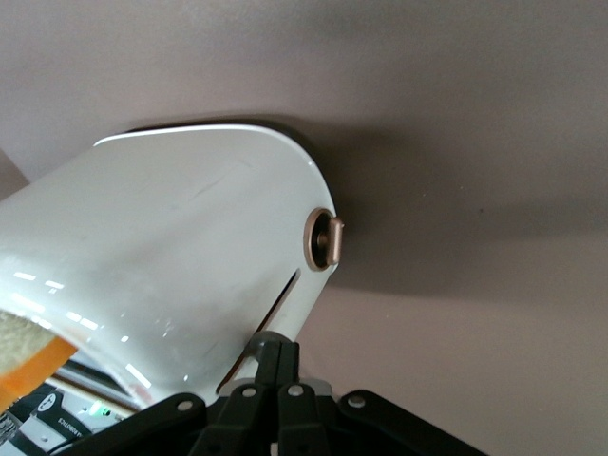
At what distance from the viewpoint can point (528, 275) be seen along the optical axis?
23.1 centimetres

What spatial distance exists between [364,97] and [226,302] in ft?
0.439

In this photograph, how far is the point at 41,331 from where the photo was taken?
0.172 m

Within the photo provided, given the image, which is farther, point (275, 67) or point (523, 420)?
point (523, 420)

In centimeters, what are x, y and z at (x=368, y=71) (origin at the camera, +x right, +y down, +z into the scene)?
(3.2, -8.4, 19.6)

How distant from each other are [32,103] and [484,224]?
39.9cm

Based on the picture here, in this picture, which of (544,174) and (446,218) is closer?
(544,174)

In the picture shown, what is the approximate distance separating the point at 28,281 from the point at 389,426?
152 millimetres

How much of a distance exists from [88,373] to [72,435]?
0.720 m

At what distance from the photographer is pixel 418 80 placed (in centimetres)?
18.8

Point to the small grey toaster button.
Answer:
(261,340)

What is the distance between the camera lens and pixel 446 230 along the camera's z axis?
236 millimetres

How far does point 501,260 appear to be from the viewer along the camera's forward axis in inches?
9.20

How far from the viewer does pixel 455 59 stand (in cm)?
17.6

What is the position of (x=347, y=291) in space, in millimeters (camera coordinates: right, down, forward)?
(34, 54, 316)

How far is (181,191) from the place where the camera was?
0.182 metres

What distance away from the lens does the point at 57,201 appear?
0.638ft

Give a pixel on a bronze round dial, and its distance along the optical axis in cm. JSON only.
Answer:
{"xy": [326, 237], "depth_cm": 22.5}

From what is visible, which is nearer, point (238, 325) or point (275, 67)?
point (238, 325)
